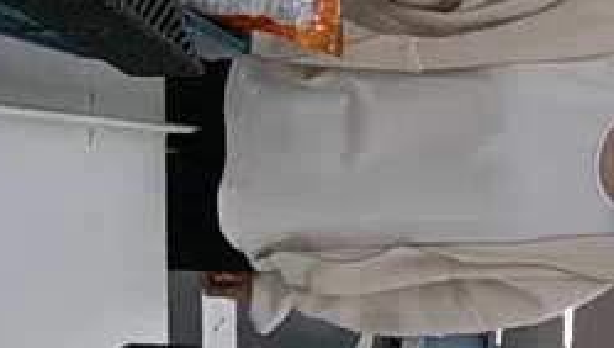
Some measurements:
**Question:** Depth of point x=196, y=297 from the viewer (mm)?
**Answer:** Point x=196, y=297 sits about 2474 mm away.

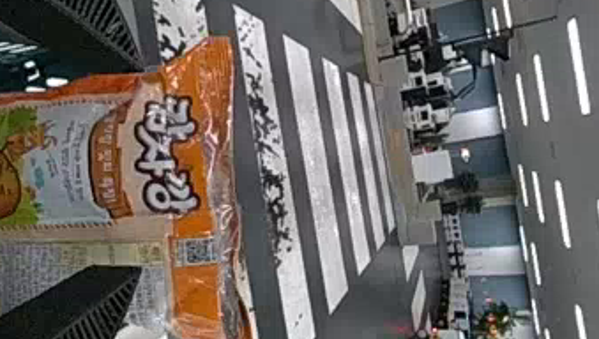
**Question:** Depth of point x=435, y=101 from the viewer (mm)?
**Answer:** Point x=435, y=101 sits about 9060 mm away.

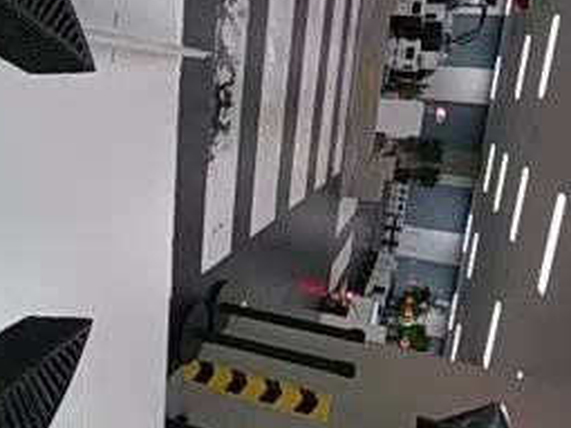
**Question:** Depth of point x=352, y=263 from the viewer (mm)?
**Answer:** Point x=352, y=263 sits about 9726 mm away.

